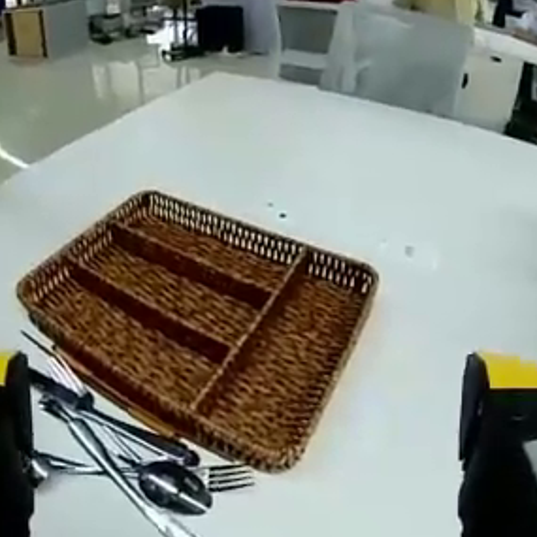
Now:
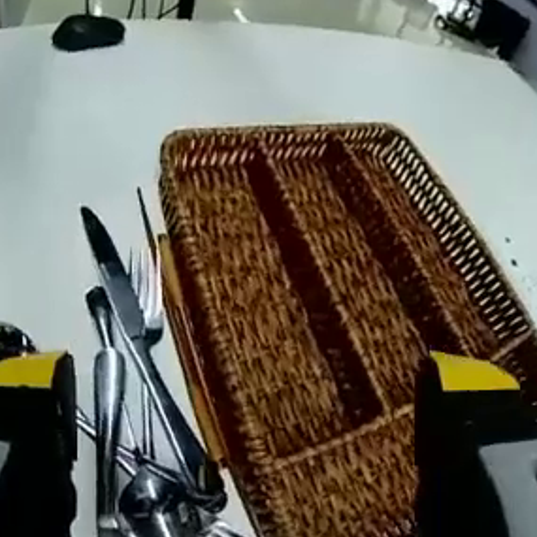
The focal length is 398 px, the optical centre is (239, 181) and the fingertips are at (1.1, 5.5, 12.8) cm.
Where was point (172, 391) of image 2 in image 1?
[120, 418]
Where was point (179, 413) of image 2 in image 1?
[133, 426]
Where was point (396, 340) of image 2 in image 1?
[223, 311]
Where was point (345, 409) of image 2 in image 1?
[219, 365]
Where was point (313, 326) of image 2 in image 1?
[169, 336]
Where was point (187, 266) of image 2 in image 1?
[76, 348]
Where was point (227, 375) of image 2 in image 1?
[140, 390]
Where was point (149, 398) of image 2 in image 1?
[112, 431]
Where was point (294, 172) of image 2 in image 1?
[102, 261]
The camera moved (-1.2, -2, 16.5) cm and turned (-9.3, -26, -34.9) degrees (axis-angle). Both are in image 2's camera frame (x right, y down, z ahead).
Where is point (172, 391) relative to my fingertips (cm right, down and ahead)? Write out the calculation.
Match in image 1: (120, 418)
Lens distortion: large, but it mostly cancels out here
Without the rotation = (120, 418) rotated by (9.3, 26, 34.9) degrees = (216, 281)
Shift in y = 281 - 391 = -110 px
Pixels from centre = 281 - 181 = 100 px
Depth = (focal length · move down - pixels from centre · move ahead) / shift = (398 · (-2) - 100 · 16.5) / (-110) = (-796 - 1650) / (-110) = -2446 / (-110) = 22.2 cm
Right of the camera ≈ -4.2 cm
Down from the camera ≈ 13.1 cm
From the fingertips = (right, down, depth) - fingertips = (-4.2, 13.1, 22.2) - (1.1, 5.5, 12.8) = (-5.3, 7.6, 9.4) cm
If I closed now, would that point be between the fingertips? no
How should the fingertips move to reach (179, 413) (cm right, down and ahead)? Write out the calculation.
Match in image 1: (133, 426)
Lens distortion: large, but it mostly cancels out here
Without the rotation = (133, 426) rotated by (9.3, 26, 34.9) degrees = (221, 294)
Shift in y = 294 - 413 = -119 px
Pixels from centre = 294 - 181 = 113 px
Depth = (focal length · move down - pixels from centre · move ahead) / shift = (398 · (-2) - 113 · 16.5) / (-119) = (-796 - 1864.5) / (-119) = -2660.5 / (-119) = 22.4 cm
Right of the camera ≈ -3.9 cm
Down from the camera ≈ 15.1 cm
From the fingertips = (right, down, depth) - fingertips = (-3.9, 15.1, 22.4) - (1.1, 5.5, 12.8) = (-5.0, 9.6, 9.6) cm
If I closed now, would that point be between the fingertips? no
